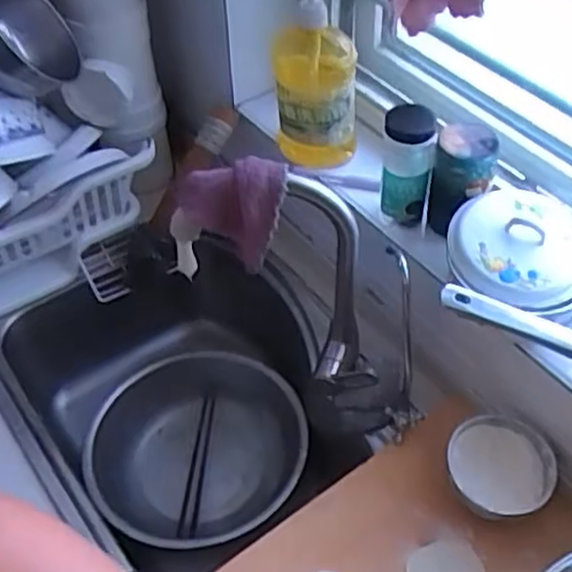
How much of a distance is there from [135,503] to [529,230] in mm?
701

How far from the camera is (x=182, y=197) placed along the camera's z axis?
73.6cm

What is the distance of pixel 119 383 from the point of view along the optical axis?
118.6cm

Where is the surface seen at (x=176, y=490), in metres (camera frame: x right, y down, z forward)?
(-0.163, 0.307, 1.100)

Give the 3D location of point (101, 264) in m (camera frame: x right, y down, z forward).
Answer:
(-0.283, -0.033, 1.131)

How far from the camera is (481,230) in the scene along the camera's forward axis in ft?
2.533

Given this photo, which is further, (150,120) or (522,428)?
(150,120)

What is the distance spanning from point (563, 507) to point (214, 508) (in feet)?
1.715

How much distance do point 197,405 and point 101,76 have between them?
51.6 centimetres

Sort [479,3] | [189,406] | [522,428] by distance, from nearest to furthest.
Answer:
1. [479,3]
2. [522,428]
3. [189,406]

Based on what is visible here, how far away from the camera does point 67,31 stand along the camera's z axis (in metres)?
1.015

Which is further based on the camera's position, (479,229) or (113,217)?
(113,217)

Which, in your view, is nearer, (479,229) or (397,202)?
(479,229)

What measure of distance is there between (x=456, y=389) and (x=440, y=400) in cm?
2.9

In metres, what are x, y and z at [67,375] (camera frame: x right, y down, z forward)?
(-0.352, 0.145, 1.193)

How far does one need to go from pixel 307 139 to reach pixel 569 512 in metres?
0.557

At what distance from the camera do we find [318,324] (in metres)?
1.054

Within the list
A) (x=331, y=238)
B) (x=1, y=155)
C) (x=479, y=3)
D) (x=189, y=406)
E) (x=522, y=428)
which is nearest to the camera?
(x=479, y=3)

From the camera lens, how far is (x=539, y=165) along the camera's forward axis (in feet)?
2.890

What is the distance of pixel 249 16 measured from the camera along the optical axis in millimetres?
1264

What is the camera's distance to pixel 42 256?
3.528ft

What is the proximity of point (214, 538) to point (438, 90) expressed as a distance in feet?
2.229

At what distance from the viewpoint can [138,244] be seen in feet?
3.667
